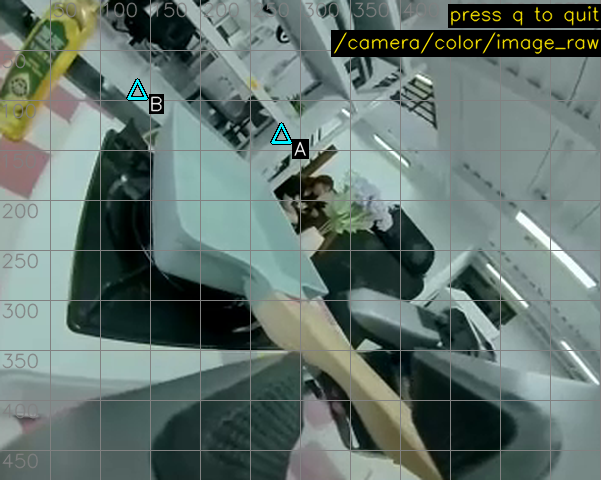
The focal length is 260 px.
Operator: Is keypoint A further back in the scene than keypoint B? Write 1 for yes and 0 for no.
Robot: 1
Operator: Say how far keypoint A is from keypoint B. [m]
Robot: 1.06 metres.
